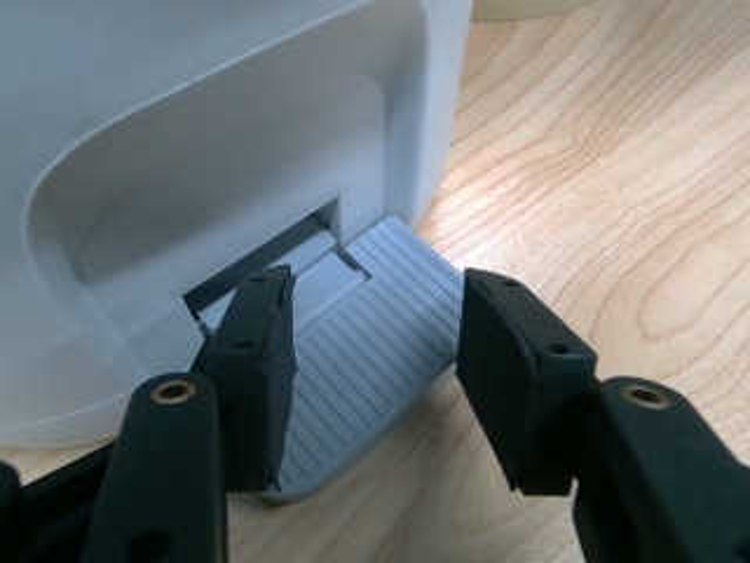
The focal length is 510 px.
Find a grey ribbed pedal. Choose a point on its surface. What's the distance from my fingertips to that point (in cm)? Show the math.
Where the fingertips would meet: at (371, 315), depth ≈ 11.4 cm
Grey ribbed pedal: at (373, 346), depth ≈ 9.9 cm
Ahead = object depth − fingertip depth = 9.9 − 11.4 = -1.5 cm
Right of the fingertips ≈ -0.1 cm
Down from the fingertips ≈ 0.5 cm
Distance = √(ahead² + right² + down²) = √((-1.5)² + (-0.1)² + 0.5²) = 1.6 cm
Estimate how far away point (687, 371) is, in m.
0.12
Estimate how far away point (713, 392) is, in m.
0.11
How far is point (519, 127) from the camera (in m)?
0.17
